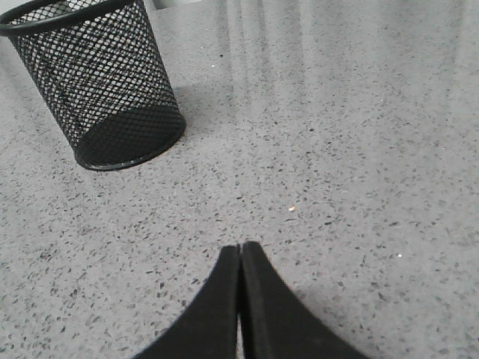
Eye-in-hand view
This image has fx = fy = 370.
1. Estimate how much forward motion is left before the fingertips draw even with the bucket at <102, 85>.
13 cm from the fingertips.
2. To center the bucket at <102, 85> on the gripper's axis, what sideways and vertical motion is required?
You'd move 8 cm to the left and 4 cm up.
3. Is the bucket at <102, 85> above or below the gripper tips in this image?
The bucket at <102, 85> appears above the gripper tips in the image.
